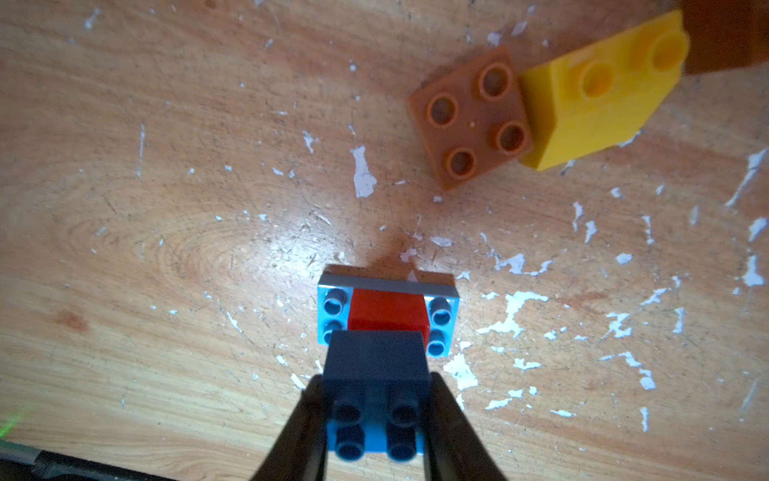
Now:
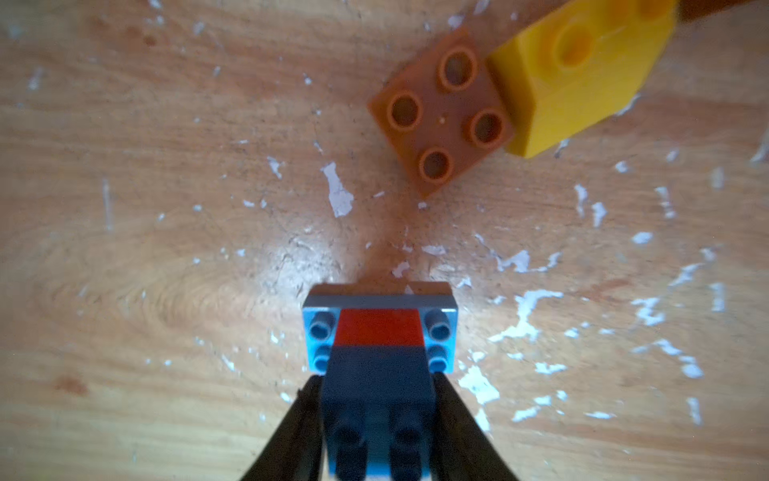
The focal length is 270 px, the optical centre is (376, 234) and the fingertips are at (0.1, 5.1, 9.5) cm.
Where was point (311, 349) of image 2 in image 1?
[321, 323]
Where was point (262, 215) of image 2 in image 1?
[289, 185]
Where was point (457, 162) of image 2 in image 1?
[479, 164]
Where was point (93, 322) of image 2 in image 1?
[105, 262]
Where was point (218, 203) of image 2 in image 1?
[249, 167]
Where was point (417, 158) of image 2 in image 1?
[446, 154]
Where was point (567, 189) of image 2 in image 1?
[567, 205]
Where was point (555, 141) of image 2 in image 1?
[564, 160]
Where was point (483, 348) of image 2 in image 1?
[470, 338]
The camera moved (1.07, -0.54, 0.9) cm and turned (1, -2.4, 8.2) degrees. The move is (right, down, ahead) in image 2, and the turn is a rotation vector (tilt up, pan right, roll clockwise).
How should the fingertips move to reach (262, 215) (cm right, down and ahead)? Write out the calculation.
Same point in image 1: (289, 185)
Lens distortion: small
Without the rotation = (289, 185) rotated by (-1, 2.4, -8.2) degrees = (296, 202)
Disparity in x = 296 − 262 = 34 px
Pixels from centre = 296 − 376 = -80 px
Depth = (focal length × move right − pixels from centre × move ahead) ÷ disparity = (270 × 1.07 − (-80) × 0.9) ÷ 34 = (288.9 − (-72)) ÷ 34 = 360.9 ÷ 34 = 10.6 cm
Right of the camera = (x − centre x) × depth ÷ focal length = (262 − 376) × 10.6 ÷ 270 = -4.5 cm
Down from the camera = (y − centre y) × depth ÷ focal length = (215 − 234) × 10.6 ÷ 270 = -0.7 cm
Offset = (right, down, depth) − fingertips = (-4.5, -0.7, 10.6) − (0.1, 5.1, 9.5) = (-4.6, -5.8, 1.1) cm
If I closed now, would that point be between the fingertips? no
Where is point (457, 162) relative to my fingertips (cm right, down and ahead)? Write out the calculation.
Same point in image 1: (479, 164)
Lens distortion: small
Without the rotation = (479, 164) rotated by (-1, 2.4, -8.2) degrees = (481, 153)
Disparity in x = 481 − 457 = 24 px
Pixels from centre = 481 − 376 = 105 px
Depth = (focal length × move right − pixels from centre × move ahead) ÷ disparity = (270 × 1.07 − 105 × 0.9) ÷ 24 = (288.9 − 94.5) ÷ 24 = 194.4 ÷ 24 = 8.1 cm
Right of the camera ≈ 2.4 cm
Down from the camera ≈ -2.0 cm
Offset = (right, down, depth) − fingertips = (2.4, -2.0, 8.1) − (0.1, 5.1, 9.5) = (2.3, -7.1, -1.4) cm
If I closed now, would that point be between the fingertips? no
